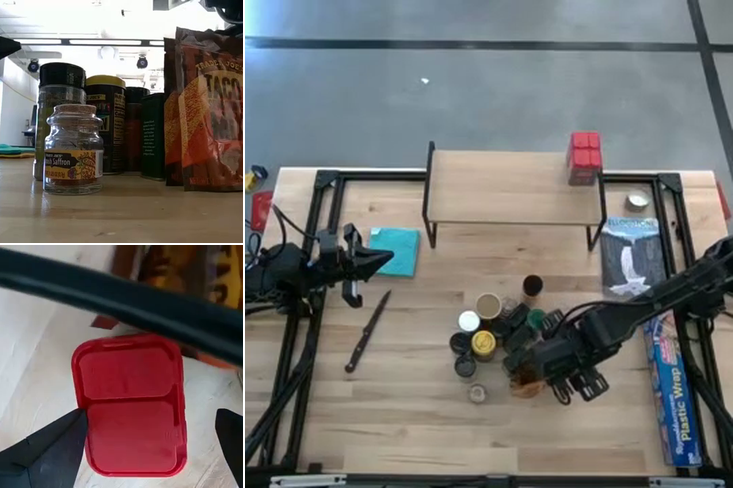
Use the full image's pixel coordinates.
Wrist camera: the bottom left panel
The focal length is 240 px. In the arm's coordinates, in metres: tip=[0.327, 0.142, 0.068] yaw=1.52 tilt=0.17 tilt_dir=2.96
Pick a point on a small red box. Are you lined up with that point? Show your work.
Small red box: pixel (132, 415)
Going straight down, the gripper lands at: (152, 417)
Error right in the image ≈ -0.009 m
Error up in the image ≈ 0.002 m
Image right, in the arm's axes = (cos(yaw), sin(yaw)) = (cos(1.52), sin(1.52)) = (0.051, 0.999)
Image up, in the arm's axes = (-sin(yaw), cos(yaw)) = (-0.999, 0.051)
Move = error right × image right + error up × image up = -0.009 × (0.051, 0.999) + 0.002 × (-0.999, 0.051) = (-0.002, -0.009) m
Target = tip + move = (0.327, 0.142) + (-0.002, -0.009) = (0.325, 0.133) m
Length of the move = √((-0.002)² + (-0.009)²) = 0.009 m
Lined up (within 0.02 m)? 0.009 < 0.02, so yes
